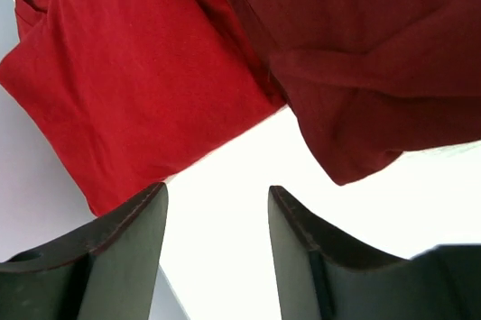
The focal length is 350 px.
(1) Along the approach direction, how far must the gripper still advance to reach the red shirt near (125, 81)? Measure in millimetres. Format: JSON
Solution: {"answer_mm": 146}
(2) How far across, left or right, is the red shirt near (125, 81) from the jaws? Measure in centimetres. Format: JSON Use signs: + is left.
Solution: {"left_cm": 8.1}
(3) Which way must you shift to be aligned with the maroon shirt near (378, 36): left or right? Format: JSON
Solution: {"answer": "right"}
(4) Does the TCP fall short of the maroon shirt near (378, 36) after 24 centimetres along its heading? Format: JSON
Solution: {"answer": false}
